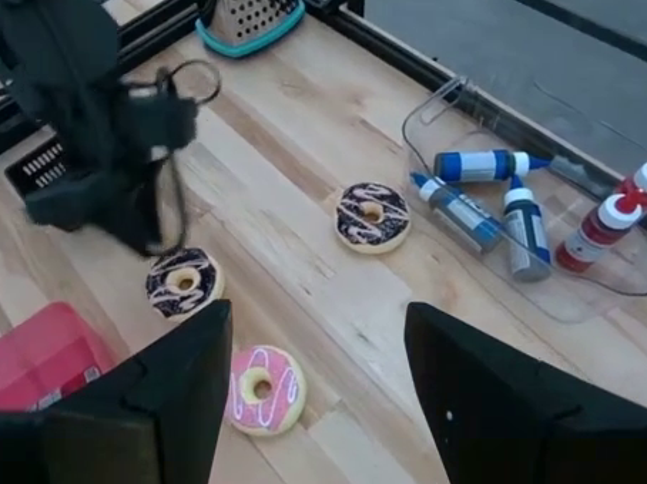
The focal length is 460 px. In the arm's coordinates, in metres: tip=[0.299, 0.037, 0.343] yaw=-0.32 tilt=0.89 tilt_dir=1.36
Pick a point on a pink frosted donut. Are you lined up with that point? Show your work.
Pink frosted donut: pixel (262, 414)
Spot straight below the gripper: (345, 458)
Gap right in the picture ≈ -0.070 m
Gap up in the picture ≈ 0.035 m
Picture right, in the arm's axes = (cos(yaw), sin(yaw)) = (cos(-0.32), sin(-0.32)) = (0.949, -0.315)
Picture up, in the arm's axes = (-sin(yaw), cos(yaw)) = (0.315, 0.949)
Move = gap right × picture right + gap up × picture up = -0.070 × (0.949, -0.315) + 0.035 × (0.315, 0.949) = (-0.055, 0.055) m
Target = tip + move = (0.299, 0.037) + (-0.055, 0.055) = (0.244, 0.092) m
Distance to move = √((-0.055)² + 0.055²) = 0.078 m
Lined up (within 0.02 m)? 0.078 ≥ 0.02, so no
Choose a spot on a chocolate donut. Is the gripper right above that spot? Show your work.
Chocolate donut: pixel (372, 222)
Spot straight below the gripper: (345, 458)
Gap right in the picture ≈ 0.046 m
Gap up in the picture ≈ 0.227 m
Picture right, in the arm's axes = (cos(yaw), sin(yaw)) = (cos(-0.32), sin(-0.32)) = (0.949, -0.315)
Picture up, in the arm's axes = (-sin(yaw), cos(yaw)) = (0.315, 0.949)
Move = gap right × picture right + gap up × picture up = 0.046 × (0.949, -0.315) + 0.227 × (0.315, 0.949) = (0.115, 0.201) m
Target = tip + move = (0.299, 0.037) + (0.115, 0.201) = (0.414, 0.238) m
Distance to move = √(0.115² + 0.201²) = 0.232 m
Lined up (within 0.02 m)? 0.232 ≥ 0.02, so no
